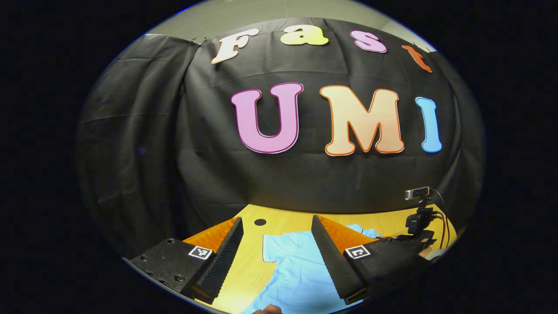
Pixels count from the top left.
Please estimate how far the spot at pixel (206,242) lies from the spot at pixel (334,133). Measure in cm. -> It's about 47.0 centimeters.
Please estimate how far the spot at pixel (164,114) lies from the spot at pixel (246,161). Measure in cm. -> It's about 55.8 centimeters.
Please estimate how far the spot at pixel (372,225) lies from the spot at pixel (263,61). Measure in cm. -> It's about 89.1 centimeters.
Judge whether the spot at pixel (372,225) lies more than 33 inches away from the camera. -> No.
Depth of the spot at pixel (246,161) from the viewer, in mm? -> About 587 millimeters from the camera.
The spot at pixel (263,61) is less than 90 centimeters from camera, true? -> Yes.
